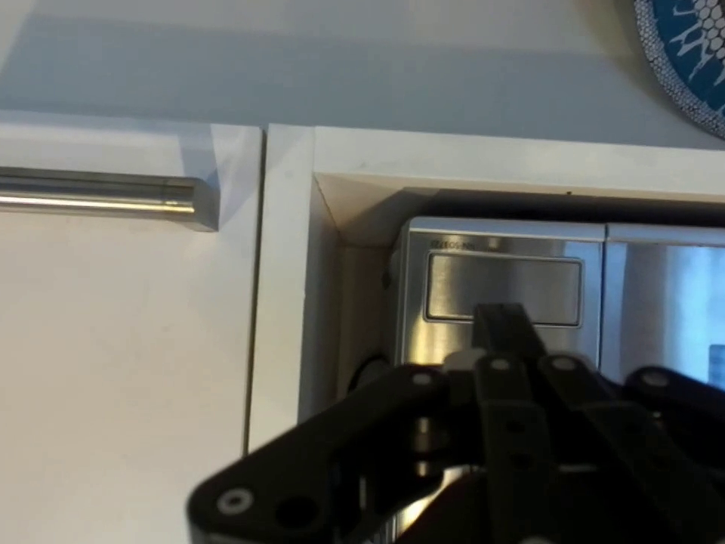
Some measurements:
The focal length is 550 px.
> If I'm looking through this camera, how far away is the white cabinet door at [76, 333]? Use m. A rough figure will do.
0.23 meters
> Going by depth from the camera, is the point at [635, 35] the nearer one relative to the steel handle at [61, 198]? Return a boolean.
false
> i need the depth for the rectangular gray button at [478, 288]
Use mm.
236 millimeters
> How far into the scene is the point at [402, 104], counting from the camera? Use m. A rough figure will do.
0.64 meters
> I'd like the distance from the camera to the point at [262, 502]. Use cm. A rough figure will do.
8 centimeters
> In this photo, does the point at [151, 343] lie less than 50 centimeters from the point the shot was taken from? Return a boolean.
true
